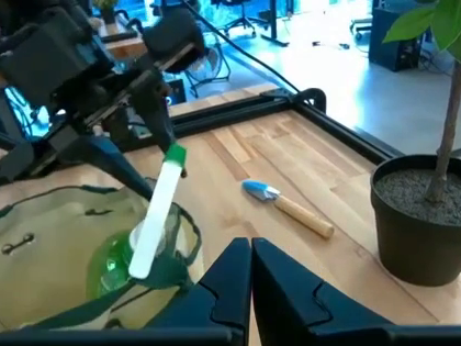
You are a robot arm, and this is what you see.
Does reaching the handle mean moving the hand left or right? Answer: right
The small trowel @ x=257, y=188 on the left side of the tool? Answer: no
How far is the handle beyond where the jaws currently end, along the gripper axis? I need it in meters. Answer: roughly 0.32 m
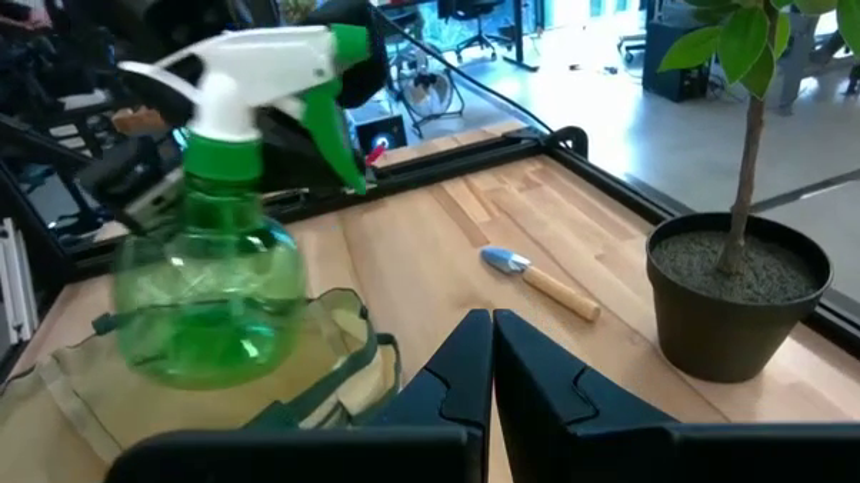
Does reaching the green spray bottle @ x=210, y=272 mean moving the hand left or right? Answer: left
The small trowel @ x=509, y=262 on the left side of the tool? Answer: no
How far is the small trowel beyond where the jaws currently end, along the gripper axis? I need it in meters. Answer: roughly 0.38 m
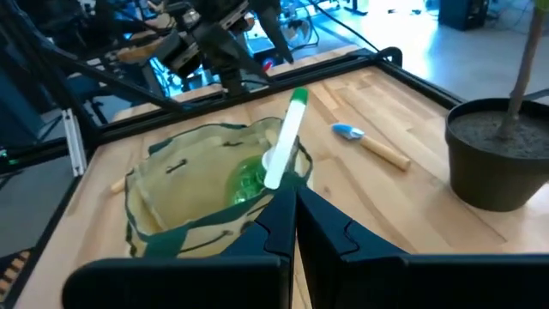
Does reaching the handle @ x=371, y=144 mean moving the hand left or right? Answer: right
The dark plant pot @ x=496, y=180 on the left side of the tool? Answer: no
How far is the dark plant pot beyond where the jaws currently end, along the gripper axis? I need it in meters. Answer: roughly 0.17 m
